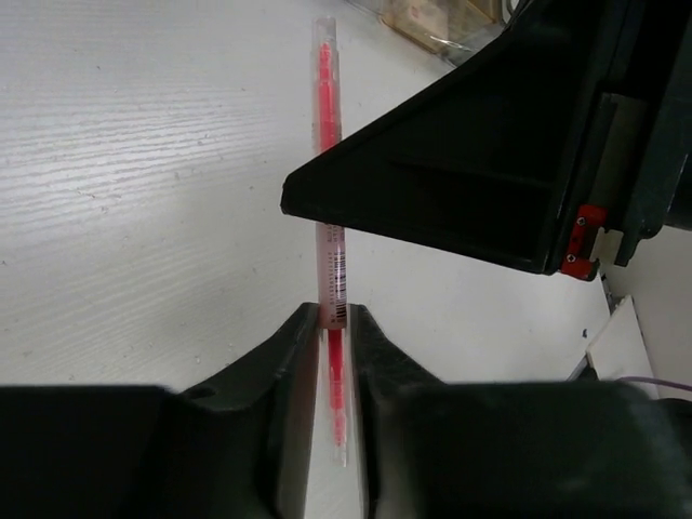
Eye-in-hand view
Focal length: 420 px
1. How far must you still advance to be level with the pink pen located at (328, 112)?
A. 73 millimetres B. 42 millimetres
B. 42 millimetres
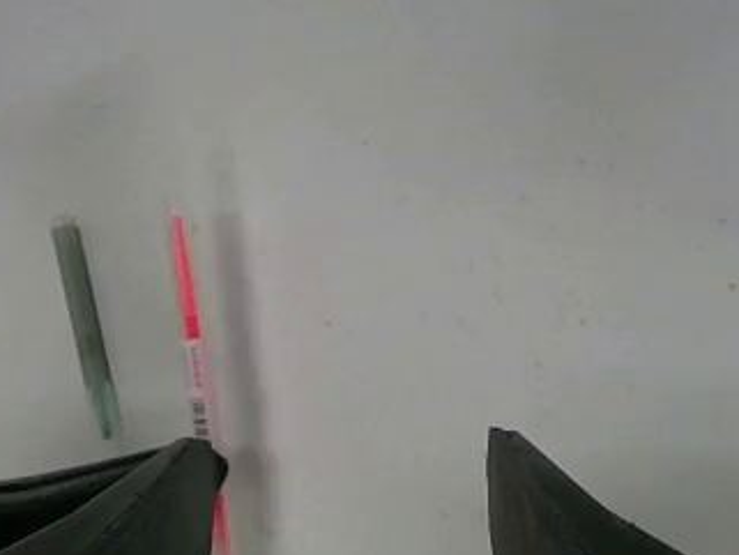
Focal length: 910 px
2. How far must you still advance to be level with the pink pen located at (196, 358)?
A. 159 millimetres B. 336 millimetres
A. 159 millimetres
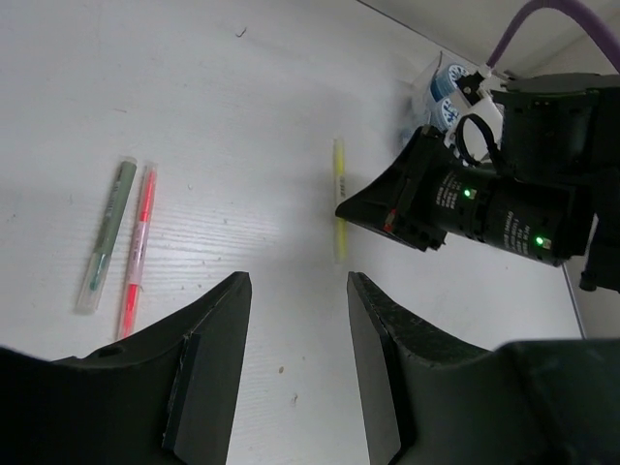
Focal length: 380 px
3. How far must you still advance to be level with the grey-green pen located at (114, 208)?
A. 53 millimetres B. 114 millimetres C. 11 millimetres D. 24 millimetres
B. 114 millimetres
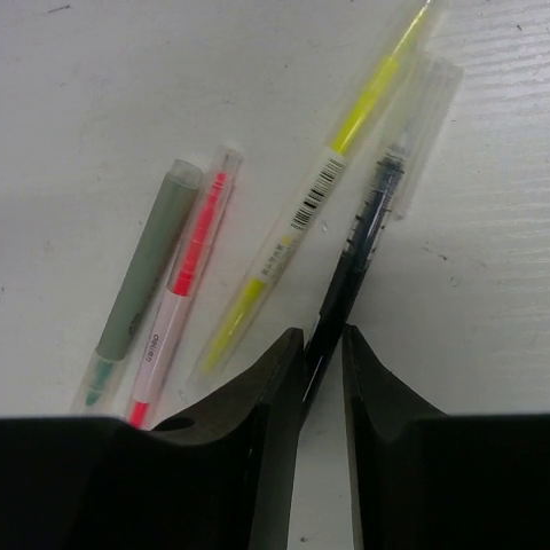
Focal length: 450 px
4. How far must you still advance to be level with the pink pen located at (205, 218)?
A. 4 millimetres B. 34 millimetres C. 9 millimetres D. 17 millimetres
B. 34 millimetres
